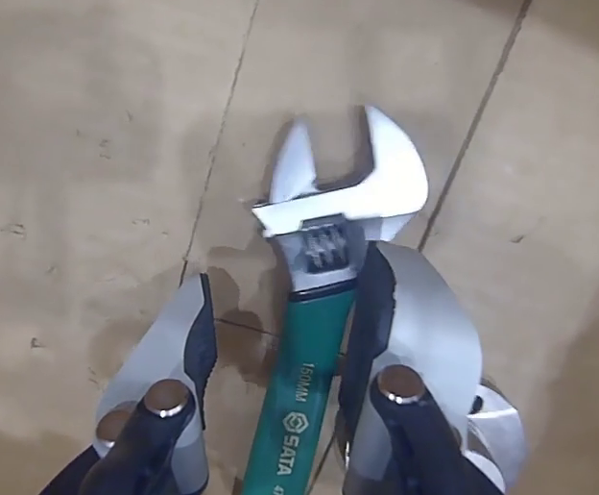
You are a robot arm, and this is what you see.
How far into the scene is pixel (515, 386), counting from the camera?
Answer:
about 5.6 inches
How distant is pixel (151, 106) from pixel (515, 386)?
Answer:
about 5.4 inches
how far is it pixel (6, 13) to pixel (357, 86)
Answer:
about 3.6 inches
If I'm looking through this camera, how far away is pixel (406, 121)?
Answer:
about 5.0 inches
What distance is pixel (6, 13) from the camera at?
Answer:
about 4.6 inches
